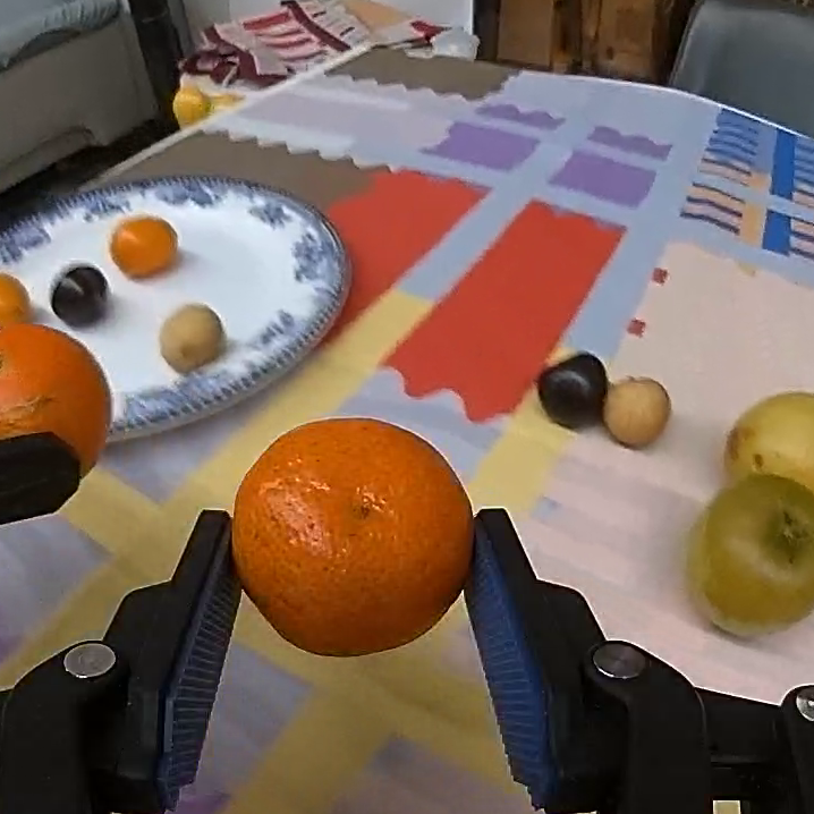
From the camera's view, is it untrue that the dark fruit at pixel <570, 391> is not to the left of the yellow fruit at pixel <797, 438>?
yes
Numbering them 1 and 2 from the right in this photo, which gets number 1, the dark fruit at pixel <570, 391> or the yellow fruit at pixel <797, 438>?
the yellow fruit
